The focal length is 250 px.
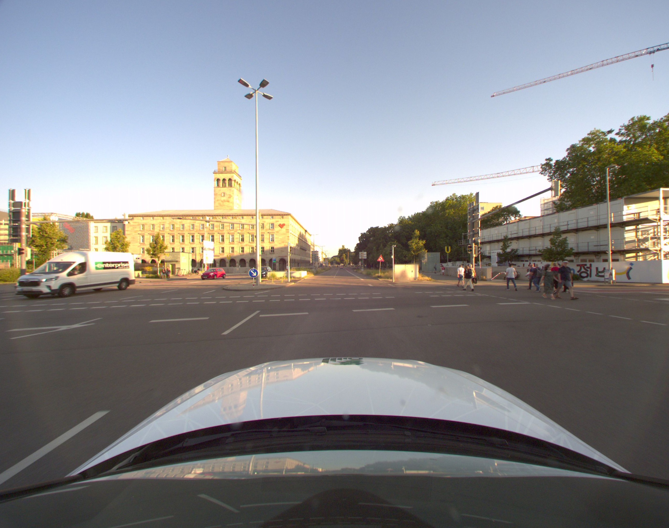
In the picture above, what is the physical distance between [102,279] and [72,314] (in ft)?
30.5

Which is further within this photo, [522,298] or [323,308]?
[522,298]

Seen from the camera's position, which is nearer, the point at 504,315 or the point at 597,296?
the point at 504,315

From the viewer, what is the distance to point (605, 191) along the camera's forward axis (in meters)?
37.7

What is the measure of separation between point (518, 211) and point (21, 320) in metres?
96.4

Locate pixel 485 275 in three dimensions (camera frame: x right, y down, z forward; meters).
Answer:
(16.33, 1.47, 28.00)

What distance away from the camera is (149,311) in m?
9.39

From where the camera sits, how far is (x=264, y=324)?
6.85m

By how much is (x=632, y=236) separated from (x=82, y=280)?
156 ft

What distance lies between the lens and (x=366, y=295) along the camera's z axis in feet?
45.5

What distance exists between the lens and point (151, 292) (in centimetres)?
1705

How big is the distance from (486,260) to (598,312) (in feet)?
154

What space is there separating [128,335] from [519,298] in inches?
586

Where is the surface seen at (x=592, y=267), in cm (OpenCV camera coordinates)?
(2789, 50, 2759)

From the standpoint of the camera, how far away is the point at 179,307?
1013 cm

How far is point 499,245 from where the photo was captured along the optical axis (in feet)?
150

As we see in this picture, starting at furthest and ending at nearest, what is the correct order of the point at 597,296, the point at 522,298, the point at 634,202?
1. the point at 634,202
2. the point at 597,296
3. the point at 522,298

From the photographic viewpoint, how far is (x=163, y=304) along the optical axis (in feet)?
36.0

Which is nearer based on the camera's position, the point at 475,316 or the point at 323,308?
the point at 475,316

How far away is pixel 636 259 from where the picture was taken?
26145 millimetres

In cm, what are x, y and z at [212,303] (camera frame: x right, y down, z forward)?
(-563, 181, 1115)

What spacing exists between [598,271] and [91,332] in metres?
39.7

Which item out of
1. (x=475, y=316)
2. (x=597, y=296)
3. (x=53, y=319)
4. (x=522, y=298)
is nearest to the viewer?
(x=475, y=316)
